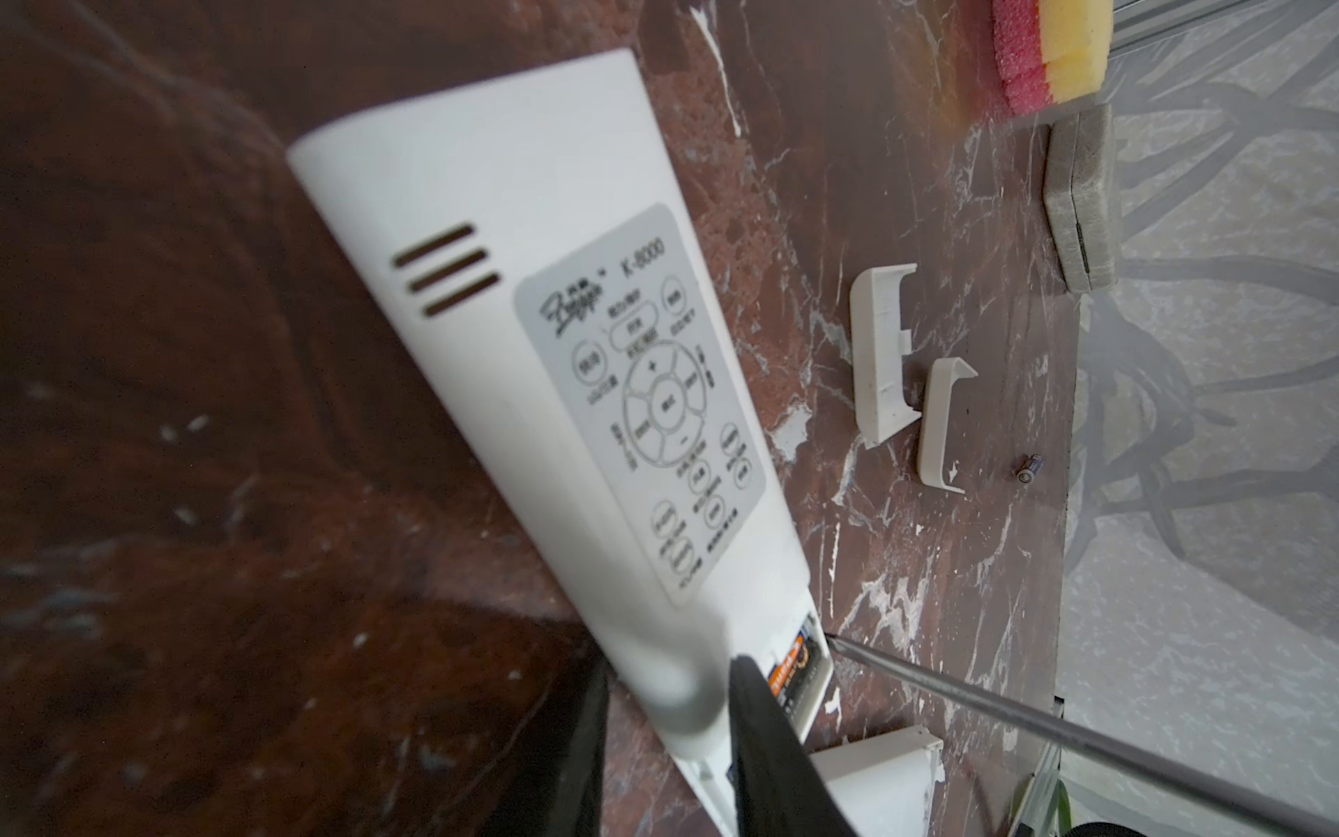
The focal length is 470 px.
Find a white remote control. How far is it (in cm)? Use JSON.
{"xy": [579, 405], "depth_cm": 7.0}
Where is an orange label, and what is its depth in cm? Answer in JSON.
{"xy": [786, 669], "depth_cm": 11.9}
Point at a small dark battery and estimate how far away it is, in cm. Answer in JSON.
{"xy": [1029, 468], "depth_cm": 35.0}
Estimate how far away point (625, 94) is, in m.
0.075
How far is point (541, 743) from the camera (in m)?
0.070
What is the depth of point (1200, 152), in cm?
48.8
